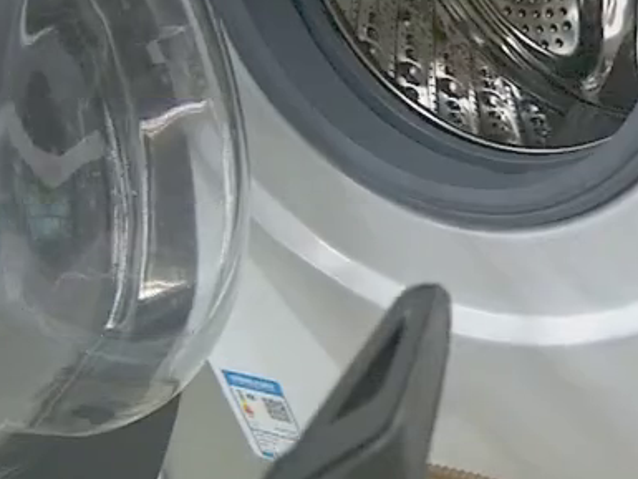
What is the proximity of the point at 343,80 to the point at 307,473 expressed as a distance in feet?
1.74

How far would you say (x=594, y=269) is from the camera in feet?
1.57

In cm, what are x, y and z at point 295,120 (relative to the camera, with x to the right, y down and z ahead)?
(-1.3, -8.0, 57.7)

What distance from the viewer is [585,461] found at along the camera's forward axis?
55.0cm

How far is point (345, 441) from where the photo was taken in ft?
0.29

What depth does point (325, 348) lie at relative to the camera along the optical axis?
2.162 feet

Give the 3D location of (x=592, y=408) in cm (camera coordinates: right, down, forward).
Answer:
(17.6, 11.3, 51.7)

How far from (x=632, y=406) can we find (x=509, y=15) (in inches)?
17.76

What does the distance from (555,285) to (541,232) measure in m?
0.04

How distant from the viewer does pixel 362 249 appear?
602 mm

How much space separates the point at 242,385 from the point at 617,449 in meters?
0.36

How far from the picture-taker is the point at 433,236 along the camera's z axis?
0.56 metres

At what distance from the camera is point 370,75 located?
604mm

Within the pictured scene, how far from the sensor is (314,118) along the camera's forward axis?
56.8 centimetres

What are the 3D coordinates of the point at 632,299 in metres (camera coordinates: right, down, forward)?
(0.185, 0.036, 0.468)

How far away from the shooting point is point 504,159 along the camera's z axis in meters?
0.52
